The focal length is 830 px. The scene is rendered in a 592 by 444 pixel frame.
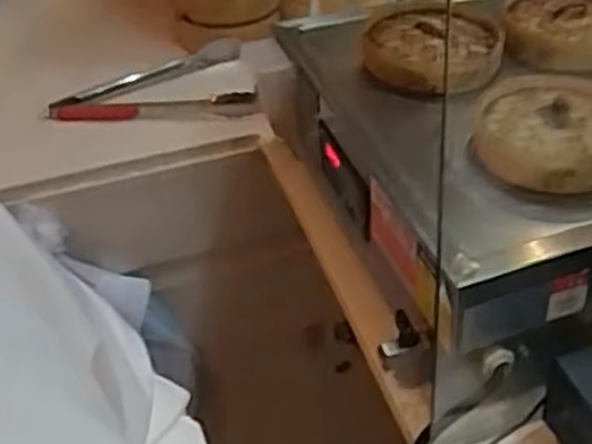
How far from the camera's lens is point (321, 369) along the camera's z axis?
1.359 m

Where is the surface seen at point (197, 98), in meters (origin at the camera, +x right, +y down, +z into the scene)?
(-0.127, -0.163, 1.108)

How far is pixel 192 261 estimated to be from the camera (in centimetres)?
118.3

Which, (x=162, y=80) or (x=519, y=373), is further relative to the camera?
(x=162, y=80)

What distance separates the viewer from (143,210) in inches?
44.17

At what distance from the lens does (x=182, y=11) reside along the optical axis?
119.4cm

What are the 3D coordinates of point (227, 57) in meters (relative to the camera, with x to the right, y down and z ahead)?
(-0.095, -0.231, 1.175)

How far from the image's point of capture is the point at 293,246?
116.0 cm

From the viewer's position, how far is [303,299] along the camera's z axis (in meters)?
1.251

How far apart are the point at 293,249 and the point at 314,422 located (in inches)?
15.63

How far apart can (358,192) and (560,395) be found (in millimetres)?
277

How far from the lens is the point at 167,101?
112.2cm

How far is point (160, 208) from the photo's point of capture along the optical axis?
3.664 feet

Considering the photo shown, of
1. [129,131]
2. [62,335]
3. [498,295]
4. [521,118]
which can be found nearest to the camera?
[62,335]

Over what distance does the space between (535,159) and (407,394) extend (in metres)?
0.236

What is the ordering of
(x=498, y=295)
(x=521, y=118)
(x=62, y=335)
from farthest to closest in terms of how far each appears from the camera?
(x=521, y=118)
(x=498, y=295)
(x=62, y=335)

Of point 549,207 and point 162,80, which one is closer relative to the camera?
point 549,207

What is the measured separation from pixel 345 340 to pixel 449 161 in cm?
61.1

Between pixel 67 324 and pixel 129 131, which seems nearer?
pixel 67 324

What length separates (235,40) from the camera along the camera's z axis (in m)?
1.166

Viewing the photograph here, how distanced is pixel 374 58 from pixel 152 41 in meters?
0.509

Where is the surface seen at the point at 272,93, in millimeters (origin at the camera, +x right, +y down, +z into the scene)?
(-26, -145, 944)

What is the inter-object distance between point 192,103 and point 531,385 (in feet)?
1.934
